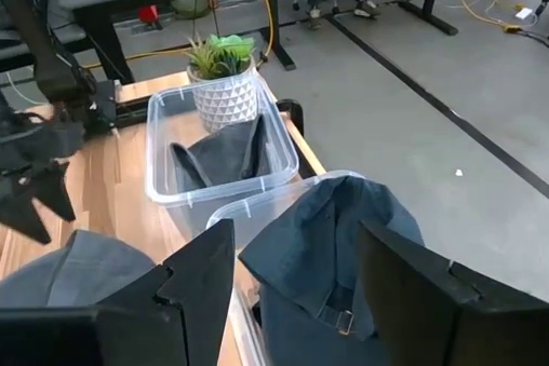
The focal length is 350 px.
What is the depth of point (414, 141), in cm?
192.9
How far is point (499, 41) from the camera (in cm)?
270.5
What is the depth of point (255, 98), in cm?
62.0
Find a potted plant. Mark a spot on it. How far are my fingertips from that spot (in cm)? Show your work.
Where the fingertips would meet: pixel (299, 232), depth ≈ 10.9 cm
Potted plant: pixel (221, 56), depth ≈ 62.6 cm
Forward = object depth − fingertip depth = 62.6 − 10.9 = 51.7 cm
Right of the fingertips ≈ -9.2 cm
Down from the fingertips ≈ -22.7 cm
Distance = √(forward² + right² + down²) = √(51.7² + (-9.2)² + (-22.7)²) = 57.2 cm
